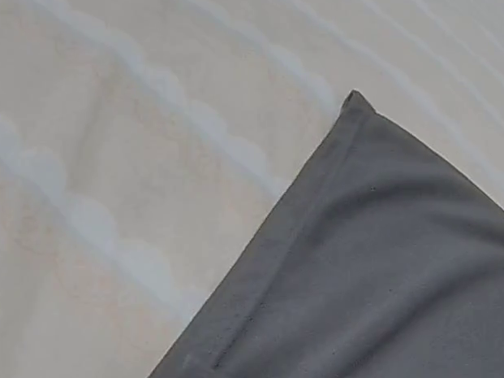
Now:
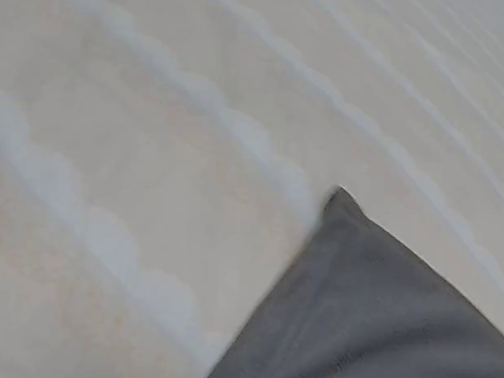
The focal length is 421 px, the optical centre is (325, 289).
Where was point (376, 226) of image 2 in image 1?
[384, 117]
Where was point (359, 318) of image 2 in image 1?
[377, 173]
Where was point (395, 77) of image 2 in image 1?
[388, 20]
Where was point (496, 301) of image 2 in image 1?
[486, 179]
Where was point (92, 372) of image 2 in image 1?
[203, 193]
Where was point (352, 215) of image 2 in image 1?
[365, 107]
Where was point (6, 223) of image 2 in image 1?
[136, 108]
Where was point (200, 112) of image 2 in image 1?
[250, 45]
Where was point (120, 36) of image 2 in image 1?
out of view
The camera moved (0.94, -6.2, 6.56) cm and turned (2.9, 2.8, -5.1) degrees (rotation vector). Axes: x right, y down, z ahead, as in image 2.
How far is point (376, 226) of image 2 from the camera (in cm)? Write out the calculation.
In image 1: (384, 117)
Lens distortion: too large to triangulate
Estimated depth ≈ 19.5 cm
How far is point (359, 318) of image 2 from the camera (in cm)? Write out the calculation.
In image 1: (377, 173)
Lens distortion: small
Corrected for the turn = (377, 173) rotated by (-2.9, -2.8, 5.1) degrees = (365, 200)
Shift in y = 200 - 318 = -118 px
Pixels from centre = 200 - 289 = -89 px
Depth = (focal length · move down - pixels from centre · move ahead) / shift = (421 · (-6.2) - (-89) · 6.56) / (-118) = (-2610.2 - (-583.84)) / (-118) = -2026.36 / (-118) = 17.2 cm
